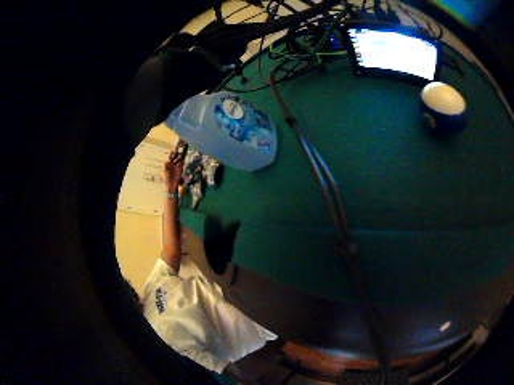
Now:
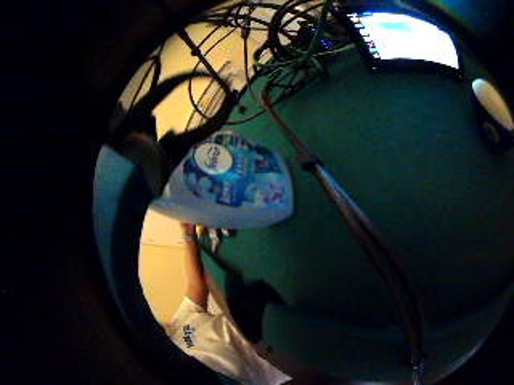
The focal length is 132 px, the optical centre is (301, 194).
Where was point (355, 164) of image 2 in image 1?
[326, 133]
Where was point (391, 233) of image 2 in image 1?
[341, 178]
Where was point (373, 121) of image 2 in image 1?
[347, 108]
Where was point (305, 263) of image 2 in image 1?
[277, 201]
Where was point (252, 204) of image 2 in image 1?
[250, 144]
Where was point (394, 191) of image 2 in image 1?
[348, 153]
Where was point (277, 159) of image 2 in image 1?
[270, 122]
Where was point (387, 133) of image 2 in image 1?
[354, 118]
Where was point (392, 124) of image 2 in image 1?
[360, 113]
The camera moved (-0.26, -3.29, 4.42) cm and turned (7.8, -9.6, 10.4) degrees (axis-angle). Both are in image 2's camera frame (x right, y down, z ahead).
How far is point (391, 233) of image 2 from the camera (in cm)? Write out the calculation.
Match in image 1: (341, 178)
Lens distortion: too large to triangulate
Estimated depth: about 7.1 cm
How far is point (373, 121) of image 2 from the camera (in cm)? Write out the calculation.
Match in image 1: (347, 108)
Lens distortion: too large to triangulate
Estimated depth: about 9.3 cm
